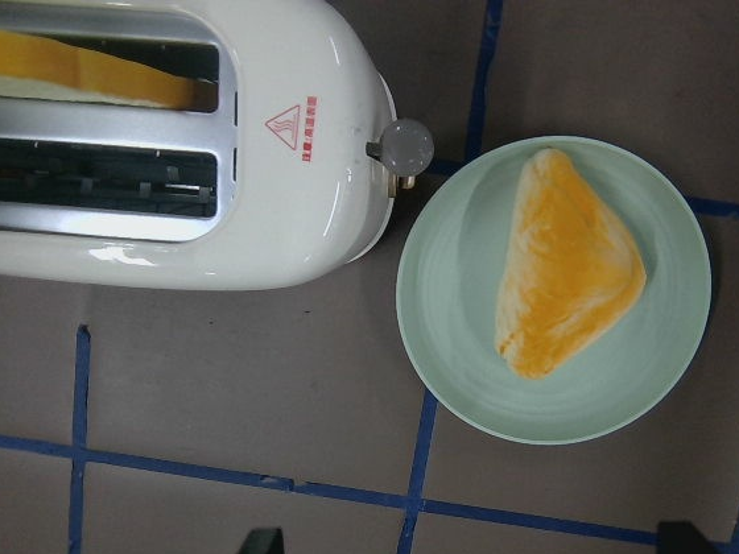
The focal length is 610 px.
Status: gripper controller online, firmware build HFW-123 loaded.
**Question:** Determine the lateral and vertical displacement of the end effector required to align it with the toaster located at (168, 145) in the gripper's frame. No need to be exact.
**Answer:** 116 mm to the left, 117 mm up

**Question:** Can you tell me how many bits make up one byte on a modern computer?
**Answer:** Eight bits

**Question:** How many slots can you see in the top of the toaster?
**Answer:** You can see two slots in the toaster.

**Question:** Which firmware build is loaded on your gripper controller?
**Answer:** HFW-123

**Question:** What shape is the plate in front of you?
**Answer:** Round

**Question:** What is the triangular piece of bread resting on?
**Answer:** A pale green plate

